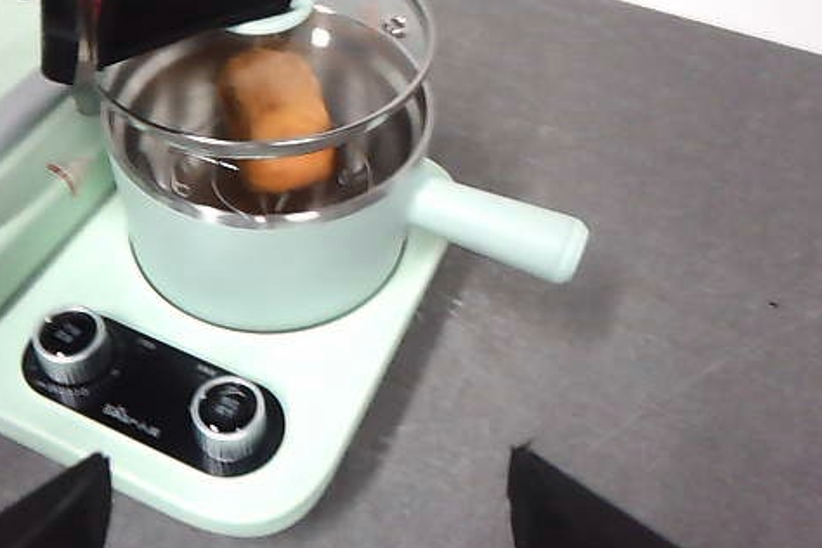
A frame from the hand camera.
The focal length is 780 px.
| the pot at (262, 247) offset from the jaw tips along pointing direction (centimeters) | 22 |
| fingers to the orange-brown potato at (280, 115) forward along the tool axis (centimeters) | 27 |
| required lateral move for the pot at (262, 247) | left |
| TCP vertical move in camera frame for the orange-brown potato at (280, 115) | up |
